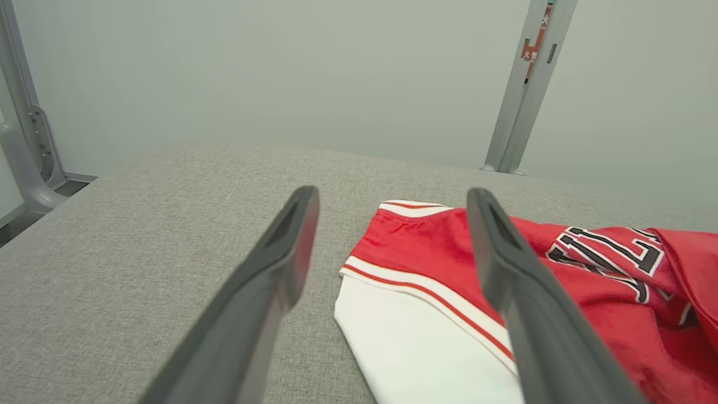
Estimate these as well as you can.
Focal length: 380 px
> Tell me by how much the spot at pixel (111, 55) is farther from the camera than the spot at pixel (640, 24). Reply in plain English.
About 5.0 in.
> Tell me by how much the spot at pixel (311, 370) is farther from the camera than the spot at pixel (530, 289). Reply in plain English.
About 5.8 in.
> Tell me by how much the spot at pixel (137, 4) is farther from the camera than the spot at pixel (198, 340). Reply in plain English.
About 23.9 in.
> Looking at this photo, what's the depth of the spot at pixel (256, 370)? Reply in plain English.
Looks like 2.7 in.
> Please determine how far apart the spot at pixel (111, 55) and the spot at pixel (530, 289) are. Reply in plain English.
About 35.0 in apart.
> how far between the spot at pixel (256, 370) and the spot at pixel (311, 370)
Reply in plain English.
I'd say 6.4 in.
